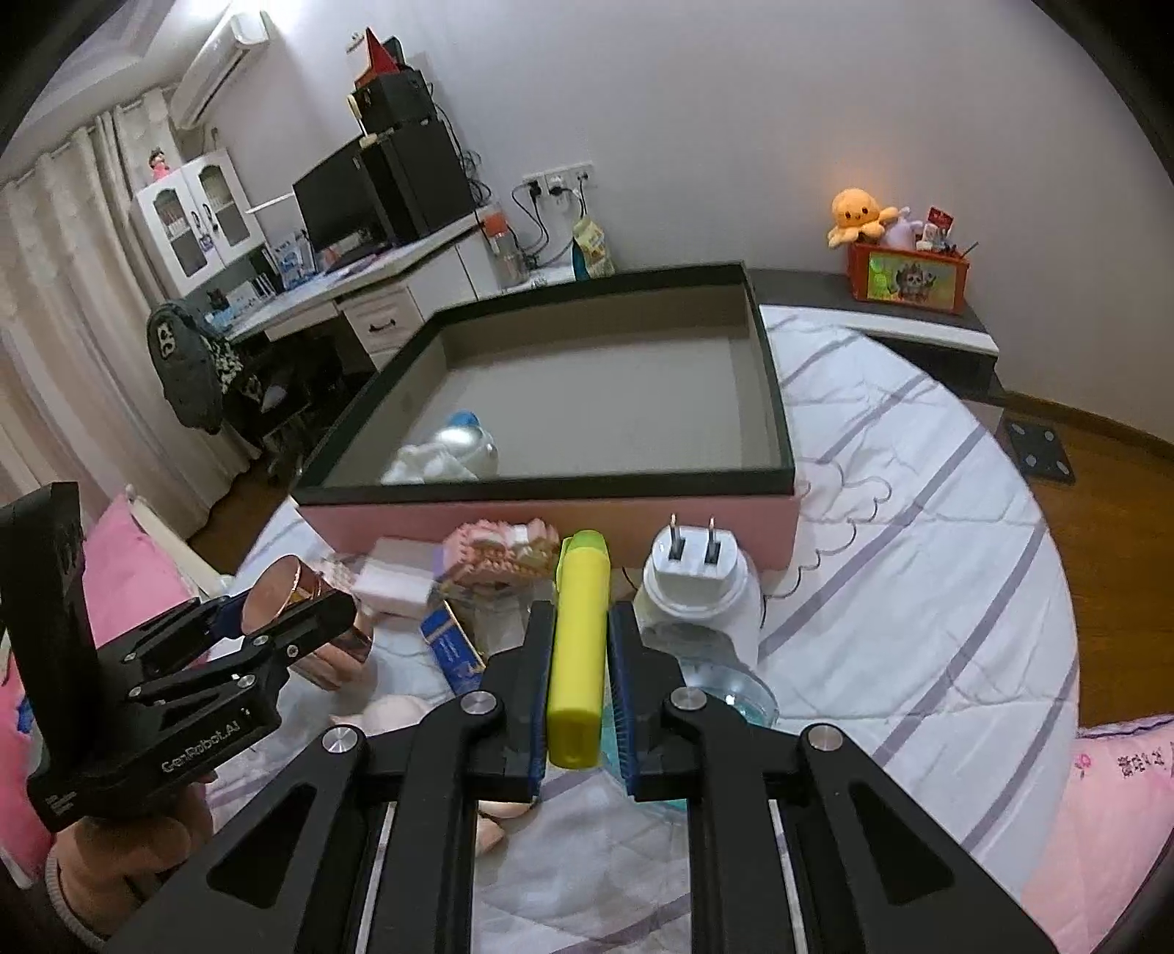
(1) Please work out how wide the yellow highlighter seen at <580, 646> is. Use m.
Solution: around 0.012 metres
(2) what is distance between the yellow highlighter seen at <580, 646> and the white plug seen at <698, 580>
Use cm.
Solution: around 6.1 centimetres
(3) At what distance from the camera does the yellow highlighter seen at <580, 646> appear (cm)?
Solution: around 9.4 centimetres
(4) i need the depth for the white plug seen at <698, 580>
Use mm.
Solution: around 142 millimetres
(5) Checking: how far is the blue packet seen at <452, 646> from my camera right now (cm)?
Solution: around 19.2 centimetres
